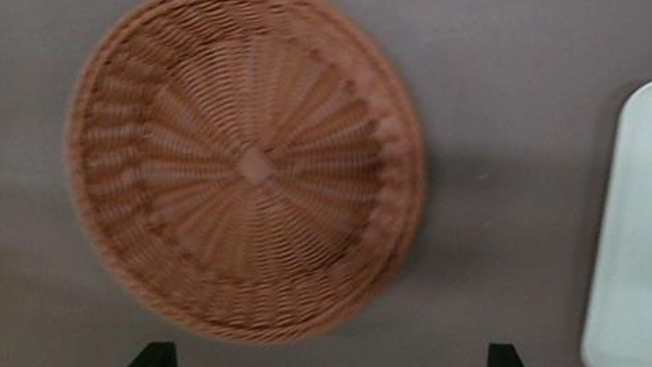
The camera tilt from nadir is 17°.
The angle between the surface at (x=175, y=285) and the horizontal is 56°.
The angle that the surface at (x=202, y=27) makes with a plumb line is 30°.
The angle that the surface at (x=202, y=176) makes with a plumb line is 88°.
